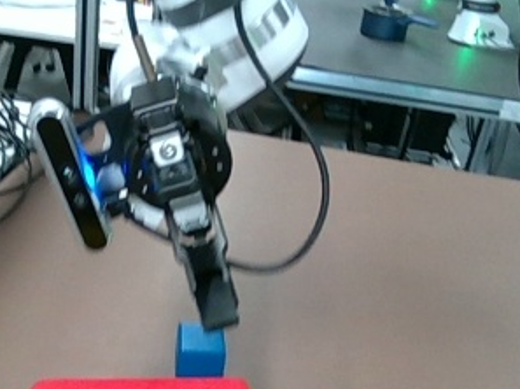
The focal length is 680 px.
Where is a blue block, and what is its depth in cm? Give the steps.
Location: (200, 351)
Opposite edges: (177, 349), (224, 349)
Size in pixels = 224 - 177 = 47 px
Physical size ≈ 5.0 cm
Depth = focal length * physical size / size in pixels = 680 * 5.0 / 47 = 72.3 cm
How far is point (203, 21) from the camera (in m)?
0.547
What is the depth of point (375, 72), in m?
2.089
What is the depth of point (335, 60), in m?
2.183
